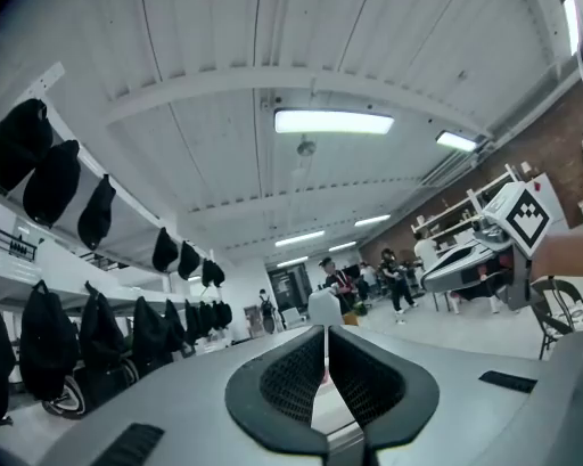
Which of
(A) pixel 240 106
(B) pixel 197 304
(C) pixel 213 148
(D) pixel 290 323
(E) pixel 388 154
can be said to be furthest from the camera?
(D) pixel 290 323

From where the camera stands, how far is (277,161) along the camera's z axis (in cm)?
226.4

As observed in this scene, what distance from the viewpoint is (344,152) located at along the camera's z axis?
2.357m

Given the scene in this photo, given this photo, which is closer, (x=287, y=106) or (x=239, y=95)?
(x=239, y=95)

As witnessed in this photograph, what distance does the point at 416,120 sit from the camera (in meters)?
1.823

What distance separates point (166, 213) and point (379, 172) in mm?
3646

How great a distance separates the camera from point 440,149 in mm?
2466

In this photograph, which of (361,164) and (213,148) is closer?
(213,148)

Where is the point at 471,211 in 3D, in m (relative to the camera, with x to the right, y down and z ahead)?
(3.930, -0.544, 2.562)

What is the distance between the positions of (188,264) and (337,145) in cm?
223.9

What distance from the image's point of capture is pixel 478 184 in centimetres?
236.6

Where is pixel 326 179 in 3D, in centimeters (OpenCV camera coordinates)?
(59.8, -95.8, 294.8)

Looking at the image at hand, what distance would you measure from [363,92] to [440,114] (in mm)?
1257

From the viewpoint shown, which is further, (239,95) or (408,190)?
(408,190)

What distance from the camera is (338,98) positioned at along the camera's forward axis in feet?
4.964

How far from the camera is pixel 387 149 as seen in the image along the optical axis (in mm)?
2425

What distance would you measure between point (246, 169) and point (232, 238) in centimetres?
224.7

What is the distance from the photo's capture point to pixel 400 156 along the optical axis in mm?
2641

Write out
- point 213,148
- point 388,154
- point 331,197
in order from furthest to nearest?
point 331,197 → point 388,154 → point 213,148

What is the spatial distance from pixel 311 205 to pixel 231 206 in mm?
1587

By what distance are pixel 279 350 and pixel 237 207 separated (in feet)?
9.871

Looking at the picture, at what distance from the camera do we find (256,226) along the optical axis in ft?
12.713

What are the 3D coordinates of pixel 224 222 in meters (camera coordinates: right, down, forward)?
(-1.296, -0.203, 3.331)
